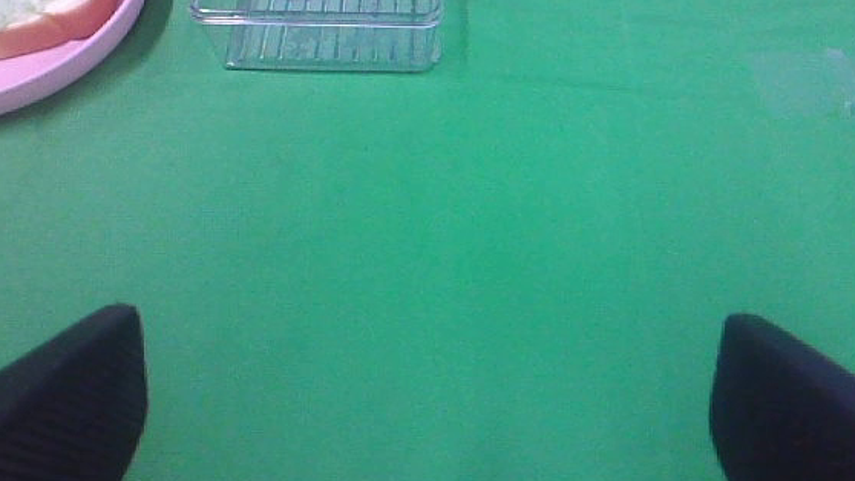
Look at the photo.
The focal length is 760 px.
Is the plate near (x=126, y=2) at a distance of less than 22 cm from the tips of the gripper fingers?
No.
